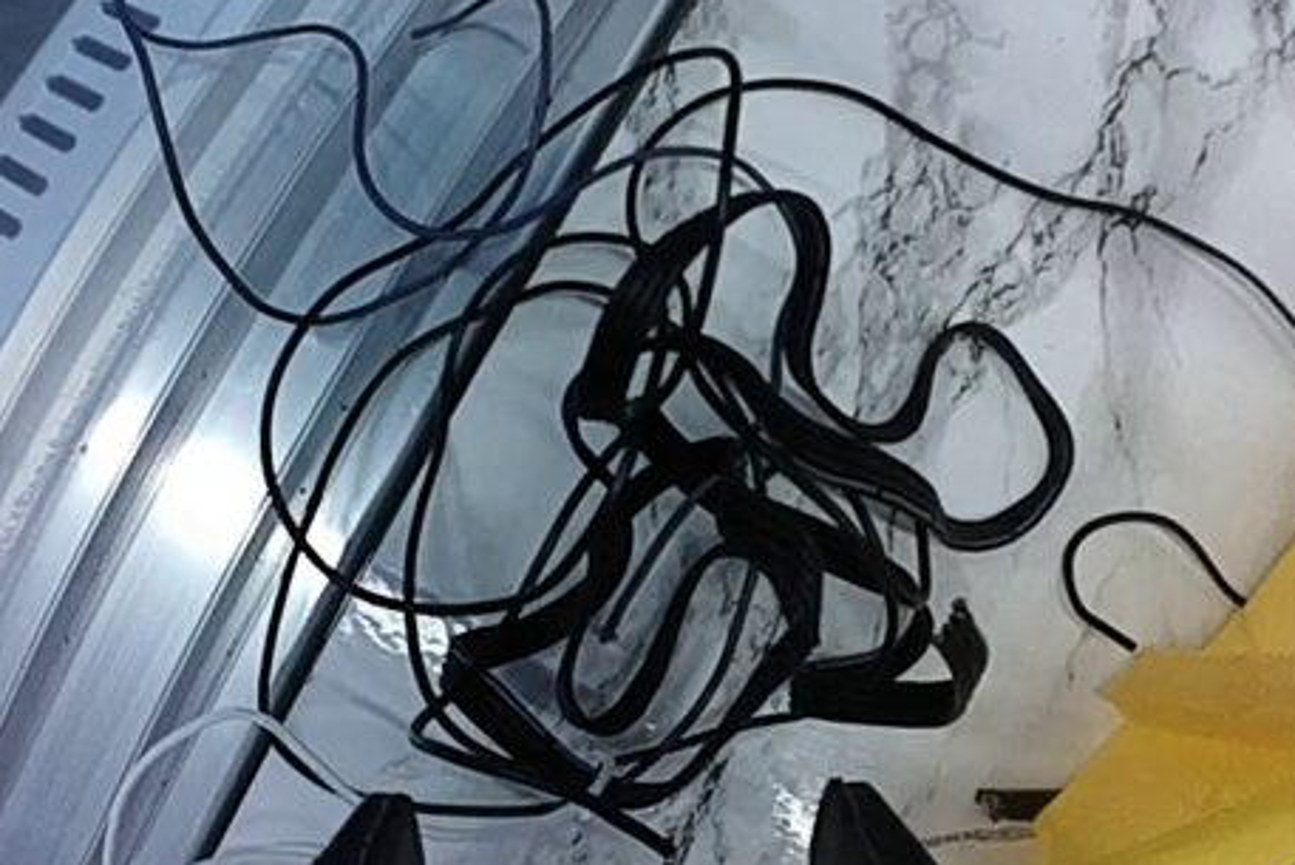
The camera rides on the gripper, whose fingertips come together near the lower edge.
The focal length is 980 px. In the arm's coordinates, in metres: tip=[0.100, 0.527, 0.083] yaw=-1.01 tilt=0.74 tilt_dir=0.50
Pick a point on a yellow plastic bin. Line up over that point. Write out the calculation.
Yellow plastic bin: at (1268, 747)
Where the gripper would land: (598, 757)
Gap right in the image ≈ 0.092 m
Gap up in the image ≈ -0.001 m
Image right, in the arm's axes = (cos(yaw), sin(yaw)) = (cos(-1.01), sin(-1.01)) = (0.532, -0.847)
Image up, in the arm's axes = (-sin(yaw), cos(yaw)) = (0.847, 0.532)
Move = gap right * image right + gap up * image up = 0.092 * (0.532, -0.847) + (-0.001) * (0.847, 0.532) = (0.048, -0.078) m
Target = tip + move = (0.100, 0.527) + (0.048, -0.078) = (0.148, 0.449) m
Distance to move = sqrt(0.048^2 + (-0.078)^2) = 0.092 m
Lined up already (within 0.02 m)? 0.092 >= 0.02, so no
